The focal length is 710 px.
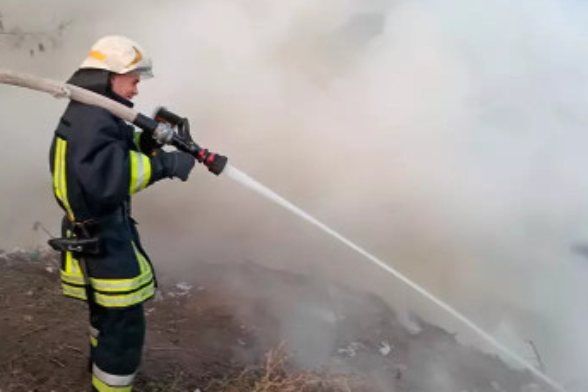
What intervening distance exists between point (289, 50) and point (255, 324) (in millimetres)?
2820

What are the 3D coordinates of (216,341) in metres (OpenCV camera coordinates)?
(-0.48, 0.88, 4.38)

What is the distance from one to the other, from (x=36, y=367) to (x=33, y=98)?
3.77 metres

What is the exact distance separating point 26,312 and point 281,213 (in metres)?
2.49

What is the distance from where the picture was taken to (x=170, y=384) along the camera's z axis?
12.0ft

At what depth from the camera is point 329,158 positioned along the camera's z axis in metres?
6.05

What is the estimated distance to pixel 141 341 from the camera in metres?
3.08

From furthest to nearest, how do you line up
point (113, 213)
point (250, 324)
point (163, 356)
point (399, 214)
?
1. point (399, 214)
2. point (250, 324)
3. point (163, 356)
4. point (113, 213)

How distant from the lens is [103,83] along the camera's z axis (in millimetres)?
2826

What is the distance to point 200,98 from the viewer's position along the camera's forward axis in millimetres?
6356

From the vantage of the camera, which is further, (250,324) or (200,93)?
(200,93)

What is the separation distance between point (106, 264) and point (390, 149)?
3.51 metres

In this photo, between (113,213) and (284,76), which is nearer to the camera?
(113,213)

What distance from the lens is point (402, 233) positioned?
230 inches

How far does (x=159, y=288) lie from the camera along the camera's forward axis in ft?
16.7

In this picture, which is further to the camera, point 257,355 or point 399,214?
point 399,214

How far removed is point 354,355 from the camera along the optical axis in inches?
183

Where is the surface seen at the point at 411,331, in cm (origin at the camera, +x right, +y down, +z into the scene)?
(79, 93, 510)

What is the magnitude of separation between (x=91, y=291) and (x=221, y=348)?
1459 millimetres

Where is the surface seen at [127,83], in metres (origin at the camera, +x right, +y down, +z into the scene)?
(-0.69, -0.47, 2.89)

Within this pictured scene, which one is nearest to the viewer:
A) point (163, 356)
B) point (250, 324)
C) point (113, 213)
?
point (113, 213)

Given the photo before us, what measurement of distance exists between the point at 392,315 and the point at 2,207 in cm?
386

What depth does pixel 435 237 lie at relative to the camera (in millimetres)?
5789
